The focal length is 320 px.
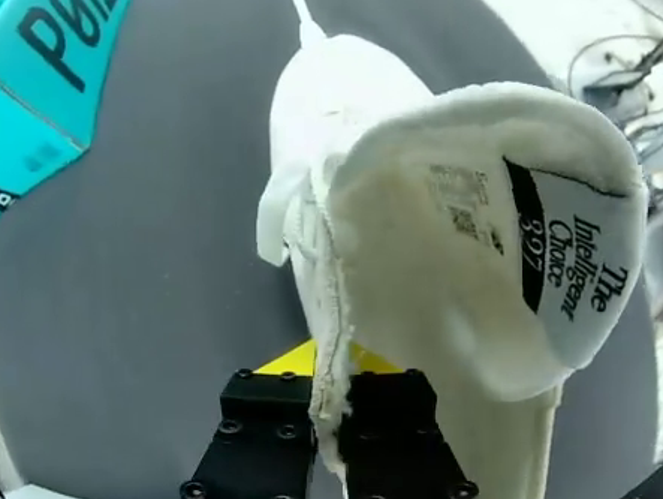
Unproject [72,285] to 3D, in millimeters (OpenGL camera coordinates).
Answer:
(-211, -35, -194)

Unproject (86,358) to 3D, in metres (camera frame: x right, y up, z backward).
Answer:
(-0.191, -0.091, -0.182)

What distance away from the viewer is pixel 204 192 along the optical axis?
0.644 feet

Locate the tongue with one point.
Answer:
(496, 243)

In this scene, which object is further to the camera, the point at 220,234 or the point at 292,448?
the point at 220,234

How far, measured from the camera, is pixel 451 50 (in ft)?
0.67

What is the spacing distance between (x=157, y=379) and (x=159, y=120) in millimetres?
195

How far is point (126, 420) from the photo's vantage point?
0.17 meters

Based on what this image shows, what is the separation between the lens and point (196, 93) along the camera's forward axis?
213 millimetres

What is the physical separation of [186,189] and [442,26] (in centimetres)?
24.6

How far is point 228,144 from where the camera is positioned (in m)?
0.20

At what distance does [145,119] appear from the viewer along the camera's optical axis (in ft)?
0.70

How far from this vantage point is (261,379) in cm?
9.4

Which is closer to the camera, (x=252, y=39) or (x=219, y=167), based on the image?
(x=219, y=167)

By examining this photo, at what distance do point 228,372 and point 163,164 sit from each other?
0.499ft

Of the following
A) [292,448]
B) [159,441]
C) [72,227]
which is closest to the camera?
[292,448]

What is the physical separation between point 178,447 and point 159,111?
0.26 m

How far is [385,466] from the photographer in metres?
0.07
